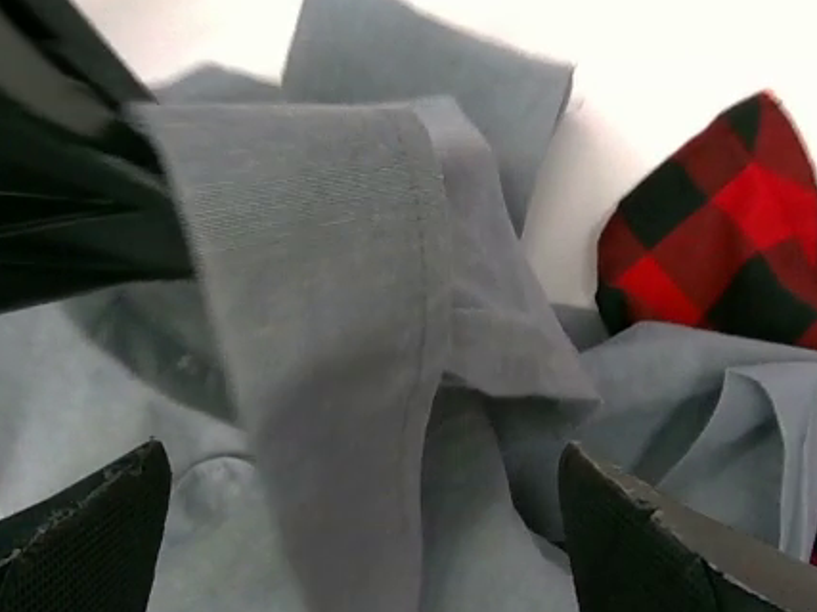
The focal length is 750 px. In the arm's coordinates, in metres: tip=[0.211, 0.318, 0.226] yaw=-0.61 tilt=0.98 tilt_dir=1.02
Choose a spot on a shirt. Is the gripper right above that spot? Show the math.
Shirt: at (339, 370)
Going straight down, the gripper lands at: (360, 457)
Offset right in the image ≈ -0.003 m
Offset up in the image ≈ 0.016 m
Image right, in the arm's axes = (cos(yaw), sin(yaw)) = (cos(-0.61), sin(-0.61)) = (0.820, -0.573)
Image up, in the arm's axes = (-sin(yaw), cos(yaw)) = (0.573, 0.820)
Move = offset right × image right + offset up × image up = -0.003 × (0.820, -0.573) + 0.016 × (0.573, 0.820) = (0.007, 0.015) m
New position = tip + move = (0.211, 0.318) + (0.007, 0.015) = (0.218, 0.333) m
Length of the move = √(0.007² + 0.015²) = 0.017 m
Lined up (within 0.02 m)? 0.017 < 0.02, so yes
